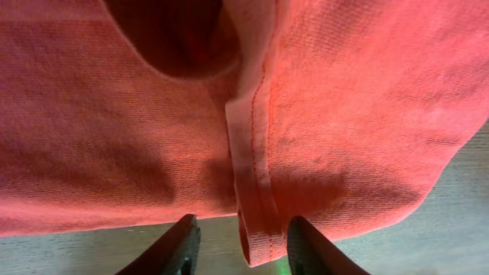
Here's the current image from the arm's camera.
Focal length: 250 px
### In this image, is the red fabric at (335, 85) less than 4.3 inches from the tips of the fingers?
Yes.

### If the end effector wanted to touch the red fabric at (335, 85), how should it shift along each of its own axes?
Right 1.2 inches / up 2.1 inches / forward 0.4 inches.

